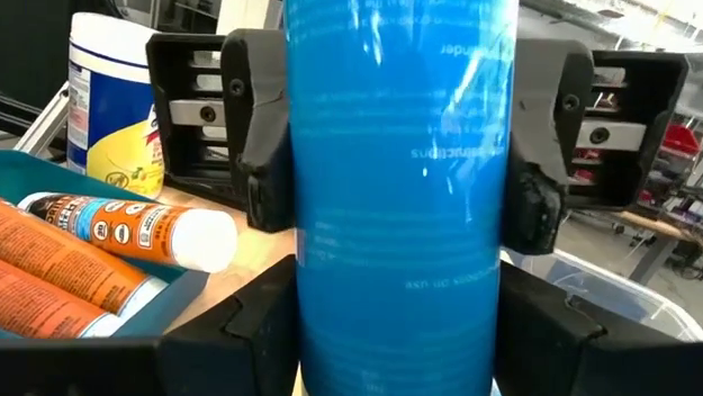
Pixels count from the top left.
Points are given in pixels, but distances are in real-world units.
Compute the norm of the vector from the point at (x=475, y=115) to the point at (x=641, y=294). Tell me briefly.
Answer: The distance is about 38.0 cm.
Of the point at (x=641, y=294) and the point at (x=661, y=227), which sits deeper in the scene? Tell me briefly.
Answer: I'd go with the point at (x=661, y=227).
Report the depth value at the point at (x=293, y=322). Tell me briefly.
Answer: Estimated at 8.2 cm.
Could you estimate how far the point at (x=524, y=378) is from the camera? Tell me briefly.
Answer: Maybe 7.3 cm.
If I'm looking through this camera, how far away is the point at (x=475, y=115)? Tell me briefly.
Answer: 6.7 cm.
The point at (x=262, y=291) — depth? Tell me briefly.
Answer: Looks like 7.5 cm.
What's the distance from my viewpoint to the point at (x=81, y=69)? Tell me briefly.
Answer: About 39.7 cm.
